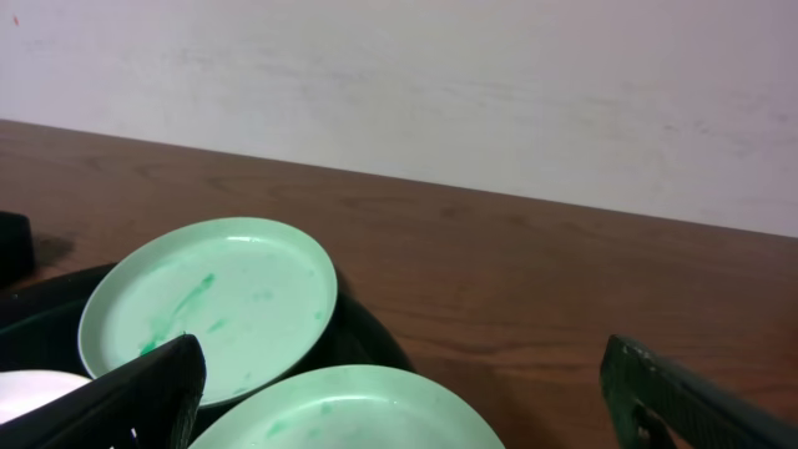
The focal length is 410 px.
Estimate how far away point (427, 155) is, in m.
0.60
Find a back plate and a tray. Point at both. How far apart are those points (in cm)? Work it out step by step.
Back plate: pixel (212, 306), depth ≈ 31.8 cm
Tray: pixel (368, 337), depth ≈ 31.0 cm
Difference across the image ≈ 12.5 cm
Depth difference = 31.8 - 31.0 = 0.8 cm
Distance = √(difference across the image² + depth difference²) = √(12.5² + 0.8²) = 12.5 cm
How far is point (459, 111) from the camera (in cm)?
55.7
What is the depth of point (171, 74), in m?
0.61
